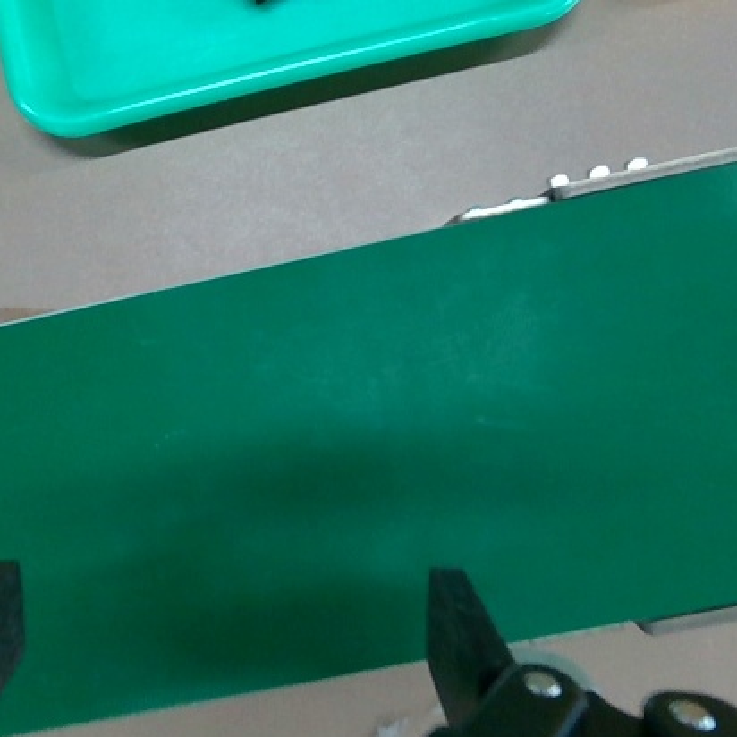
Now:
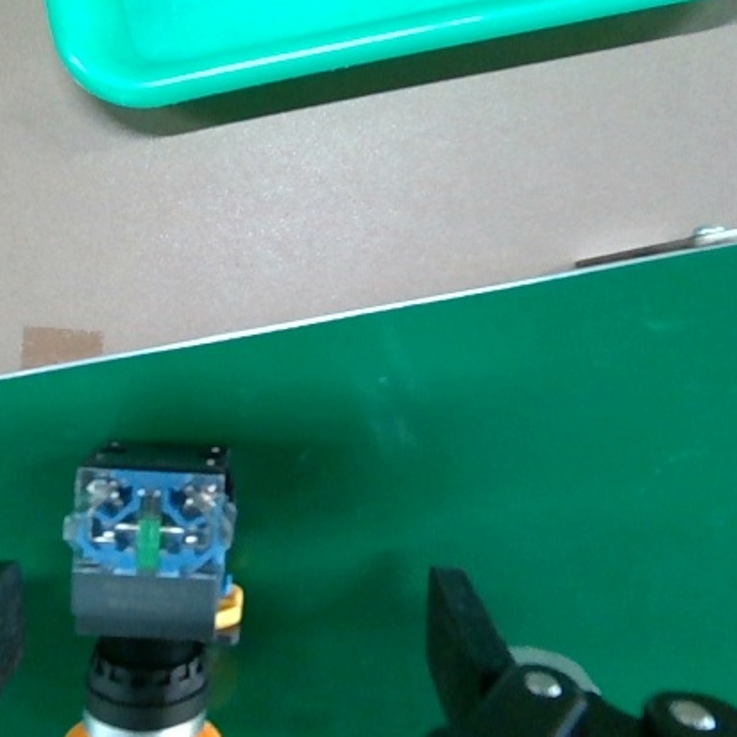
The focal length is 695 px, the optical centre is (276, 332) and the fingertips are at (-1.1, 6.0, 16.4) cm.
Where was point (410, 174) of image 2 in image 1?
[288, 179]
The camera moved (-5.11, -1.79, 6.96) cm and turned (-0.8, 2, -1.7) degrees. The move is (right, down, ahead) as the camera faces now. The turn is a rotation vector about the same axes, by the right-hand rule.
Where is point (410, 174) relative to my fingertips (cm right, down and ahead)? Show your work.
Match in image 1: (288, 179)
Lens distortion: small
Corrected for the turn = (288, 179) rotated by (0.8, -2, 1.7) degrees = (268, 169)
Disparity in x = 268 - 410 = -142 px
Pixels from centre = 268 - 276 = -8 px
Depth = (focal length * move right - pixels from centre * move ahead) / disparity = (695 * (-5.11) - (-8) * 6.96) / (-142) = (-3551.45 - (-55.68)) / (-142) = -3495.77 / (-142) = 24.6 cm
Right of the camera = (x - centre x) * depth / focal length = (410 - 276) * 24.6 / 695 = 4.7 cm
Down from the camera = (y - centre y) * depth / focal length = (174 - 332) * 24.6 / 695 = -5.6 cm
Offset = (right, down, depth) - fingertips = (4.7, -5.6, 24.6) - (-1.1, 6.0, 16.4) = (5.8, -11.6, 8.2) cm
Between the fingers? no
